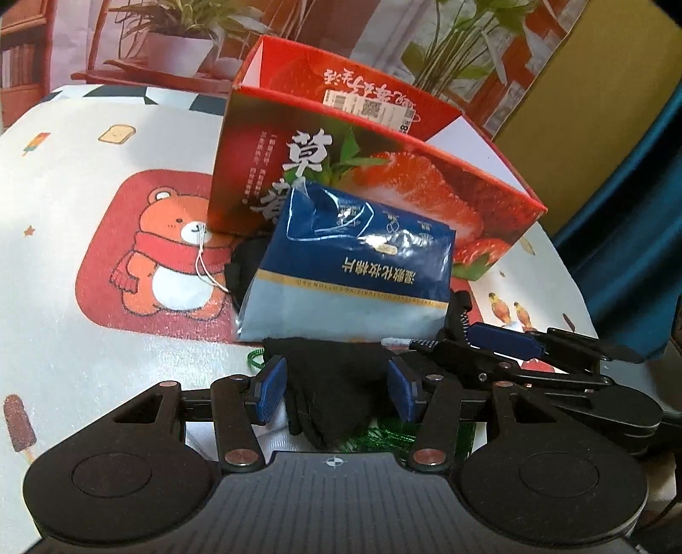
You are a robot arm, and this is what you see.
**Question:** Need depth of the tablecloth at 85,212 from the camera.
**Answer:** 198 mm.

**Question:** Depth estimate for the red strawberry-printed carton at 426,170, please.
**Answer:** 212 mm.

**Question:** Checking: how far is the surface at 608,332 from my camera right now?
**Answer:** 438 mm.

